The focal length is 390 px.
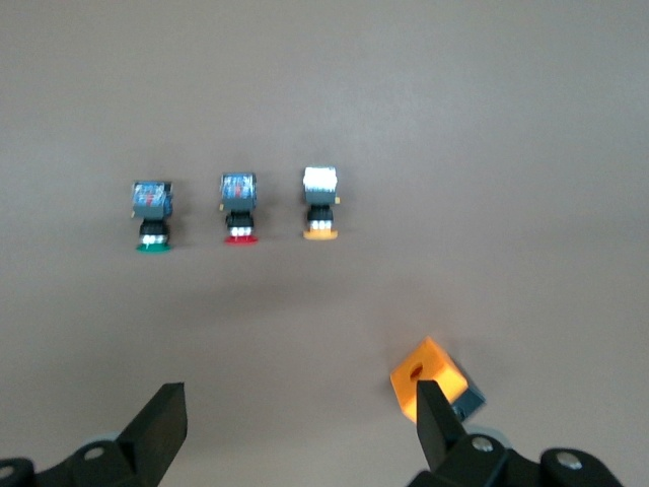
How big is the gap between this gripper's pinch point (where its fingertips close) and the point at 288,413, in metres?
0.383

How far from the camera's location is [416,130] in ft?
1.466

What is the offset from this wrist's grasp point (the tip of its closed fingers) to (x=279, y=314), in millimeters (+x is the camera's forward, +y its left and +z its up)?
(319, 48, -25)

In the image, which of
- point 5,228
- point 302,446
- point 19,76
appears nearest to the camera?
point 19,76

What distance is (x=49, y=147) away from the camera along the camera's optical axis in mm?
434

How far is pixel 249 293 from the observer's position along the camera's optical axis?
18.77 inches

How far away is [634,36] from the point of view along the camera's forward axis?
1.426 ft

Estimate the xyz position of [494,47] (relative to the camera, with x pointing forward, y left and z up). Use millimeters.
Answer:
(432, -186, 220)

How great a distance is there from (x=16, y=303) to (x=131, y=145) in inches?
9.45

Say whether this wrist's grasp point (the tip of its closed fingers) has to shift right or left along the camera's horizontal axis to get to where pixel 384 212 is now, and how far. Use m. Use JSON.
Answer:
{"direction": "right", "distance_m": 0.079}

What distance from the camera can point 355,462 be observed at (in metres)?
0.529

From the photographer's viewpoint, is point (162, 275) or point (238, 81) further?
point (162, 275)

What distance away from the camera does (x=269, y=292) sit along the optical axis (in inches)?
18.80

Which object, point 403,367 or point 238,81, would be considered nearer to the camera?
point 238,81

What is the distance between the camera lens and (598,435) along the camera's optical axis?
53.6cm

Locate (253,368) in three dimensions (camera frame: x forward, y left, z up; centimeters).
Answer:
(49.6, 9.4, -15.7)

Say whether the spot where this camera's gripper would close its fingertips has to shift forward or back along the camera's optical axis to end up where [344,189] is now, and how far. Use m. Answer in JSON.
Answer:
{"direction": "forward", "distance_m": 0.294}

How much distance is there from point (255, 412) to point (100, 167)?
1.154 ft

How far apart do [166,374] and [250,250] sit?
0.195m

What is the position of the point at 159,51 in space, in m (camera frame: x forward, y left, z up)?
(0.419, 0.180, 0.209)

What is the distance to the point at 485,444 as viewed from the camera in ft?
0.336

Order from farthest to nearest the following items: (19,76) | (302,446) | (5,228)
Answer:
(302,446)
(5,228)
(19,76)

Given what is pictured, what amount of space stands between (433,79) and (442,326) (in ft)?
0.965

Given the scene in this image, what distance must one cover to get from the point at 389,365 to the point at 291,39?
40.4cm

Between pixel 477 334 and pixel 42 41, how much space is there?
600 millimetres

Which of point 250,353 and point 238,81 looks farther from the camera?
point 250,353

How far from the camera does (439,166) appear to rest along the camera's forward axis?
0.456m
